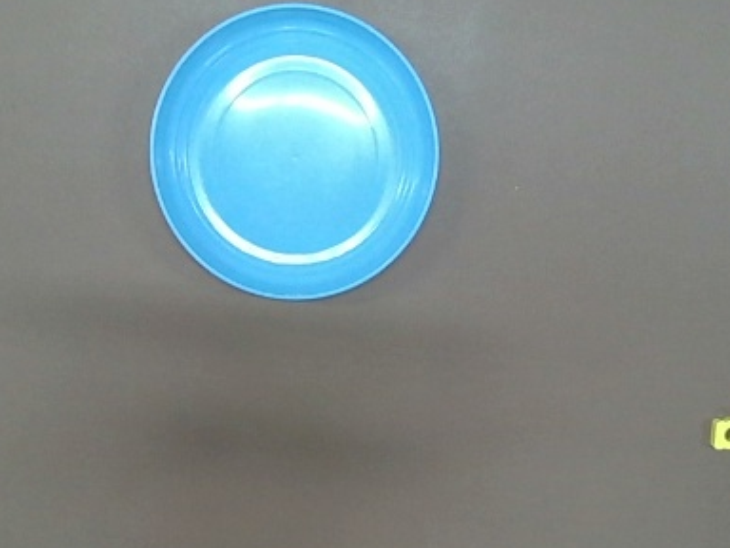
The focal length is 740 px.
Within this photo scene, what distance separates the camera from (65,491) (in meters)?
0.555

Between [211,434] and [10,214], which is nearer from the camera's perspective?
[10,214]

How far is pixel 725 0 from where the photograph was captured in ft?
1.781

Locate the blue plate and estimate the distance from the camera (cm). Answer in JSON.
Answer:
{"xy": [297, 151], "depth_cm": 52.9}

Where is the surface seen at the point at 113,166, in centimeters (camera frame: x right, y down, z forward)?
(-18.1, -7.7, 52.3)

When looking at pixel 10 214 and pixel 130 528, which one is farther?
pixel 130 528

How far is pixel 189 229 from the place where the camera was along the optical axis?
51.6cm

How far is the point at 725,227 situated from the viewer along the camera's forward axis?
0.567m

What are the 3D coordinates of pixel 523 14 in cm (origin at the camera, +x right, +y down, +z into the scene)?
(10.8, -17.7, 53.2)

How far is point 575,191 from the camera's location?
553mm

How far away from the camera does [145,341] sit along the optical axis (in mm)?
543

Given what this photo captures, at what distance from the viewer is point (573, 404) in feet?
1.898

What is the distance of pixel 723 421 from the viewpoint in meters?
0.590

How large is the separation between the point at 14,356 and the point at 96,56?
22.9 centimetres

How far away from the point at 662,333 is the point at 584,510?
0.153 meters

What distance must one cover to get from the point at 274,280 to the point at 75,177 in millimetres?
161

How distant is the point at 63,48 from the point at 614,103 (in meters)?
0.388
